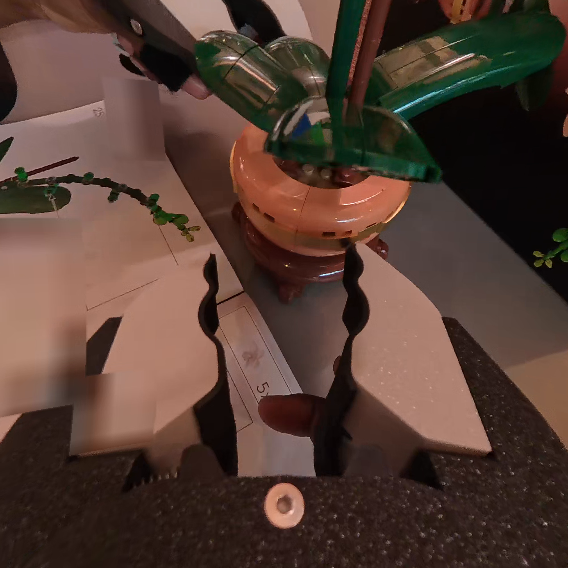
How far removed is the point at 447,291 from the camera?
7.66 inches

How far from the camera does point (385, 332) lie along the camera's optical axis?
86mm

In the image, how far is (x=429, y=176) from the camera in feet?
0.304

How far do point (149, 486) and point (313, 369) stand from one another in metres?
0.126

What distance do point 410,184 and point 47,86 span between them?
293mm

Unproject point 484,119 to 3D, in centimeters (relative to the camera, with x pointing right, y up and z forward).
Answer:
(11.6, 9.4, 18.6)

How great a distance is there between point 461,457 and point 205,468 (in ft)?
0.150

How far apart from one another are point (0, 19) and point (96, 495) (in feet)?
0.860

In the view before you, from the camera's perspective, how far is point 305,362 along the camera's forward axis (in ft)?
0.567

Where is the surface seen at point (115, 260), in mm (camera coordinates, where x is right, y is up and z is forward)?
(-98, 13, 194)

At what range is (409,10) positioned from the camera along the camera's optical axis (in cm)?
19.7

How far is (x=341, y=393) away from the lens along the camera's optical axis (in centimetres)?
7.5

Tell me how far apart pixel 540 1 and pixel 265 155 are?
139 millimetres

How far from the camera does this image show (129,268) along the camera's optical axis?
7.53 inches

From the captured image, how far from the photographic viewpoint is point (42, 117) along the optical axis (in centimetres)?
24.5

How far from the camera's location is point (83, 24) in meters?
0.184

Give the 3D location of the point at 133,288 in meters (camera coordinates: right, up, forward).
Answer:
(-0.083, -0.003, 0.185)
